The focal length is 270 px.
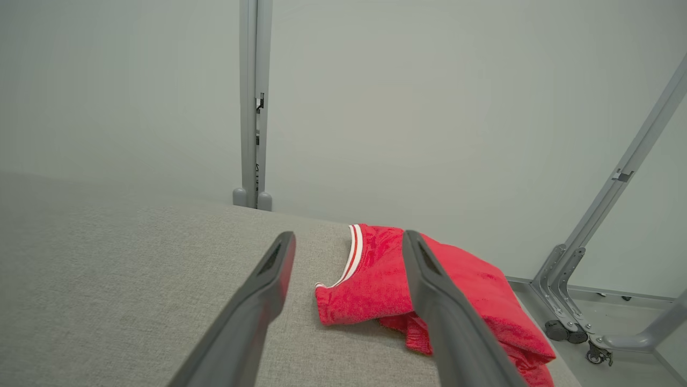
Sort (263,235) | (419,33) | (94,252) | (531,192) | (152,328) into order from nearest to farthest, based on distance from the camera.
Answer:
(152,328) → (94,252) → (263,235) → (419,33) → (531,192)

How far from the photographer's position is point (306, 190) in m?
0.759

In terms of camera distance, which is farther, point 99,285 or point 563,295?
point 563,295

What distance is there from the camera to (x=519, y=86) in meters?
0.631

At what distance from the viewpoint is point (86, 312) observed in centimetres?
21.7

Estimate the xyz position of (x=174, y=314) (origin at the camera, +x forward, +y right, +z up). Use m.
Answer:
(0.233, -0.148, -0.107)

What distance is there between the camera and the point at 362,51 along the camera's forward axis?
60.2 centimetres

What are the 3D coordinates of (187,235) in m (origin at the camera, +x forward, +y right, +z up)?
(0.336, -0.196, -0.054)

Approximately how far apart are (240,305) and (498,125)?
76.4cm

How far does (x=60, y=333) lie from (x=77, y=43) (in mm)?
728

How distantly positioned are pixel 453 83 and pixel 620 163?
54.6 centimetres

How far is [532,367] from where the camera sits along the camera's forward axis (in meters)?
0.217

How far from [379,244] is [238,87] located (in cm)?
52.7

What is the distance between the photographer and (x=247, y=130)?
686 millimetres

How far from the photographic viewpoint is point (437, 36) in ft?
1.927

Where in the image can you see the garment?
(375,293)

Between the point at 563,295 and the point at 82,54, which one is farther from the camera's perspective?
the point at 563,295

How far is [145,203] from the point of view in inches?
15.44
